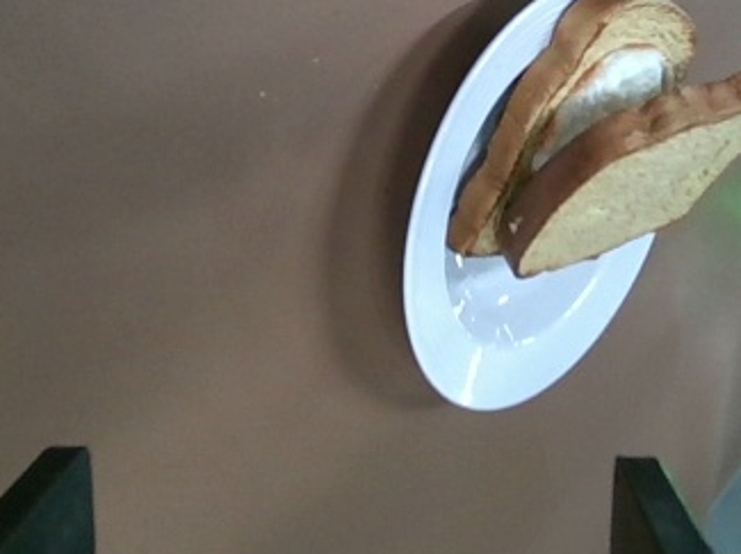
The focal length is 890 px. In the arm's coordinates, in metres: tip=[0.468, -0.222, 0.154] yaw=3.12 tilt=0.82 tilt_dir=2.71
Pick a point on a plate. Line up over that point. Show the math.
Plate: pixel (498, 336)
Spot straight below the gripper: (11, 238)
Offset right in the picture ≈ 0.214 m
Offset up in the picture ≈ -0.126 m
Picture right, in the arm's axes = (cos(yaw), sin(yaw)) = (cos(3.12), sin(3.12)) = (-1.000, 0.022)
Picture up, in the arm's axes = (-sin(yaw), cos(yaw)) = (-0.022, -1.000)
Move = offset right · picture right + offset up · picture up = 0.214 · (-1.000, 0.022) + (-0.126) · (-0.022, -1.000) = (-0.211, 0.131) m
Target = tip + move = (0.468, -0.222) + (-0.211, 0.131) = (0.257, -0.091) m
Distance to move = √((-0.211)² + 0.131²) = 0.248 m
Lined up before the move (within 0.02 m)? 0.248 ≥ 0.02, so no
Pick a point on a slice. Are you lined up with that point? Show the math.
Slice: pixel (639, 169)
Spot straight below the gripper: (11, 238)
Offset right in the picture ≈ 0.235 m
Offset up in the picture ≈ -0.026 m, after correcting for the viewing angle (in raw pixels, the point is above the landing spot)
Picture right, in the arm's axes = (cos(yaw), sin(yaw)) = (cos(3.12), sin(3.12)) = (-1.000, 0.022)
Picture up, in the arm's axes = (-sin(yaw), cos(yaw)) = (-0.022, -1.000)
Move = offset right · picture right + offset up · picture up = 0.235 · (-1.000, 0.022) + (-0.026) · (-0.022, -1.000) = (-0.234, 0.031) m
Target = tip + move = (0.468, -0.222) + (-0.234, 0.031) = (0.234, -0.191) m
Distance to move = √((-0.234)² + 0.031²) = 0.236 m
Lined up (within 0.02 m)? 0.236 ≥ 0.02, so no
